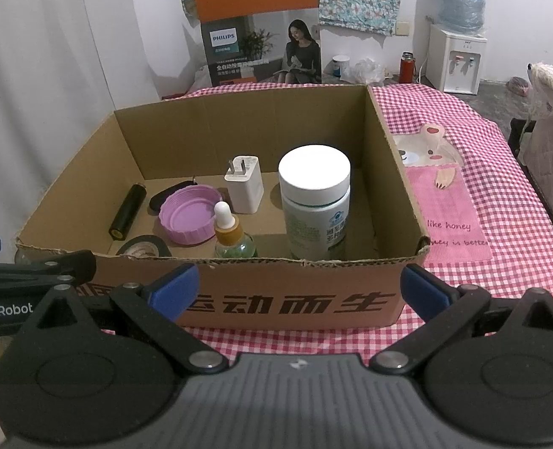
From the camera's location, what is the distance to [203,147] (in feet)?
1.214

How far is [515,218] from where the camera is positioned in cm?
29.0

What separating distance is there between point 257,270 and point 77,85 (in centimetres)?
127.9

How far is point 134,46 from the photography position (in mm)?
1115

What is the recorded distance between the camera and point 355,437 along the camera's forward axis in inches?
1.58

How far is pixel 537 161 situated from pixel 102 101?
5.064 ft

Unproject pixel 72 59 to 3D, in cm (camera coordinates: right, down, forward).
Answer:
(-84.1, -63.2, 91.5)

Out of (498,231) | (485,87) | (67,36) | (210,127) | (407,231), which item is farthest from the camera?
(485,87)

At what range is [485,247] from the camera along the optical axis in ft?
0.889

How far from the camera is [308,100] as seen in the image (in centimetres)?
31.2

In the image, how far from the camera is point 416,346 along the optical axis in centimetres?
6.1

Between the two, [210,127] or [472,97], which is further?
[472,97]

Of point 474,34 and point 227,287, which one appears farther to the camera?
point 474,34

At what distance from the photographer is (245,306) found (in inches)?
8.71

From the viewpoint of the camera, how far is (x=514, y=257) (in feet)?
0.841

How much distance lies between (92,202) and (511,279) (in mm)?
459

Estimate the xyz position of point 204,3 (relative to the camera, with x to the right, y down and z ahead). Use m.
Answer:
(-0.276, -0.779, 0.883)

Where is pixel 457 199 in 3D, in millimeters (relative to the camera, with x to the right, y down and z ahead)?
(211, -26, 319)

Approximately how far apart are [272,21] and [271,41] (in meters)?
0.084

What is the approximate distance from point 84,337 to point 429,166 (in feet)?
1.296

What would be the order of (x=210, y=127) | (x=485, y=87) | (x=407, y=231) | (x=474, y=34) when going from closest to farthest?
(x=407, y=231) < (x=210, y=127) < (x=474, y=34) < (x=485, y=87)

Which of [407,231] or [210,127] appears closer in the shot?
[407,231]

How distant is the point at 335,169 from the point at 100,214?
278 millimetres
